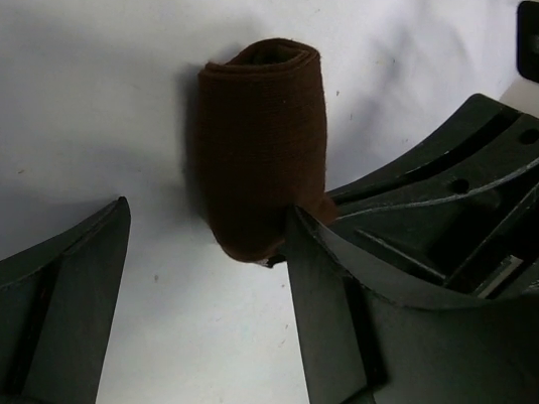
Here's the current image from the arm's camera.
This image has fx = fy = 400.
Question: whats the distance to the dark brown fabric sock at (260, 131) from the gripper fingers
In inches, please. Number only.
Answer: 1.4

